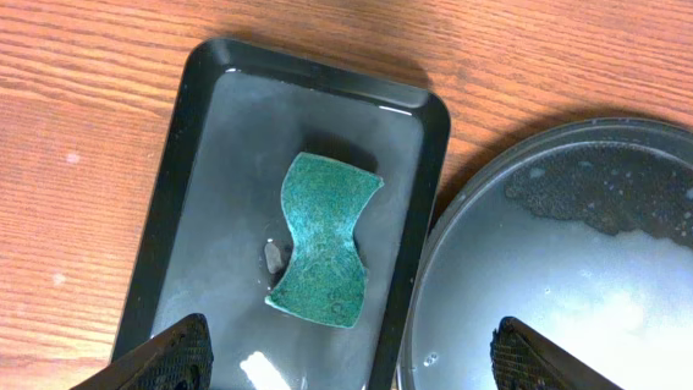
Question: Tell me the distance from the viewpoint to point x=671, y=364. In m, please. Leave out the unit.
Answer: 0.319

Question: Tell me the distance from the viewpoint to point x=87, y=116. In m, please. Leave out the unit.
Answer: 0.302

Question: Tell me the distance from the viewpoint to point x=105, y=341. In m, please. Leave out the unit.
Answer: 0.297

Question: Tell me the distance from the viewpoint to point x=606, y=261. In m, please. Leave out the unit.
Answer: 0.320

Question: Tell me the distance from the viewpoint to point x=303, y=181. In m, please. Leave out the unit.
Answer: 0.279

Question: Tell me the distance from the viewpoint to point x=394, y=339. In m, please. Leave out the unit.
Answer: 0.296

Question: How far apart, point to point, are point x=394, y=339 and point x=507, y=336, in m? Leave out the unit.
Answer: 0.218

